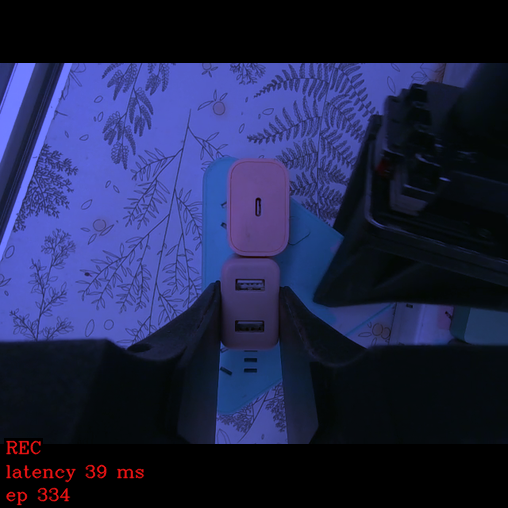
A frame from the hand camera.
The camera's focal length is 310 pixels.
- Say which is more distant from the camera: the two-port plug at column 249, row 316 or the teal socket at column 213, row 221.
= teal socket
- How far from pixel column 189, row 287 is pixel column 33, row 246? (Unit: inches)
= 3.7
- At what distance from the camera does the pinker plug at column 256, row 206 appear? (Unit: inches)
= 5.3
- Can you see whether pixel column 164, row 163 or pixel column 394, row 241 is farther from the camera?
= pixel column 164, row 163
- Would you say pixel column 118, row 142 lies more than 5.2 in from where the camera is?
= yes
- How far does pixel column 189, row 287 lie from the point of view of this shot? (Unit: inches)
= 8.1
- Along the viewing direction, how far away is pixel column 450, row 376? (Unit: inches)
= 1.3
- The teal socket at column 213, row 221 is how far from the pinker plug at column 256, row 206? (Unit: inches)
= 1.6
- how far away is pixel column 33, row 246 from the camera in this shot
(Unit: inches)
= 7.3
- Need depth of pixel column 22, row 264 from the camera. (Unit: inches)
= 7.2
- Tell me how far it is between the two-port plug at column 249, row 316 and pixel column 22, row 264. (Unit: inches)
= 5.8
